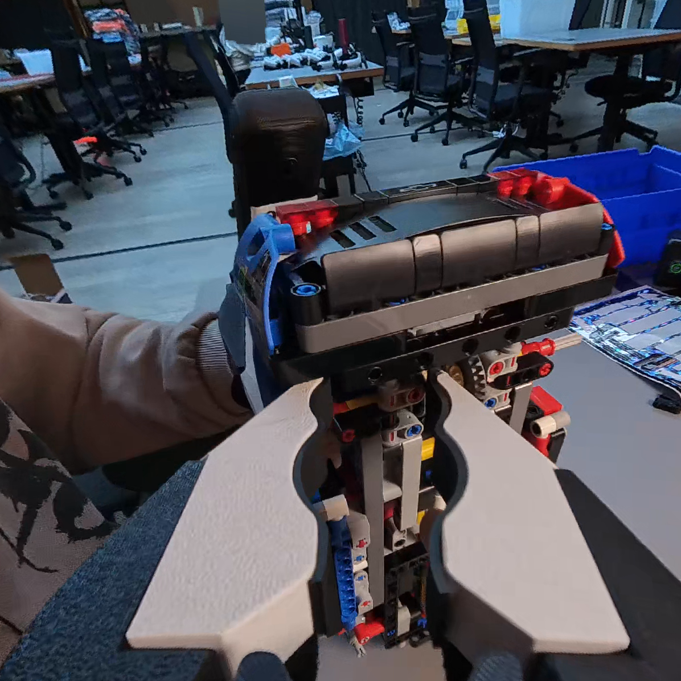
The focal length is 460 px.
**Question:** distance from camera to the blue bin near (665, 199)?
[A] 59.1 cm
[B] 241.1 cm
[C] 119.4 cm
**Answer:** [A] 59.1 cm

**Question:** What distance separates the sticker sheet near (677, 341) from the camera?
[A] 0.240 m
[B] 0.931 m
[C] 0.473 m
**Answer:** [C] 0.473 m

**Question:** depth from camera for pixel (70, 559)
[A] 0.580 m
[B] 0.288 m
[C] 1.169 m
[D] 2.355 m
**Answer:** [B] 0.288 m

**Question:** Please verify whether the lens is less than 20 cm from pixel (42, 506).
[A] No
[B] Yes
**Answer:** [A] No

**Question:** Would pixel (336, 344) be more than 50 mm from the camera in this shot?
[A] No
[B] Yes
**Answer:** [B] Yes

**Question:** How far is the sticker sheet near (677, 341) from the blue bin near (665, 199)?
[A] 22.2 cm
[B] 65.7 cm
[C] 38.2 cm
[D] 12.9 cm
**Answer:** [A] 22.2 cm

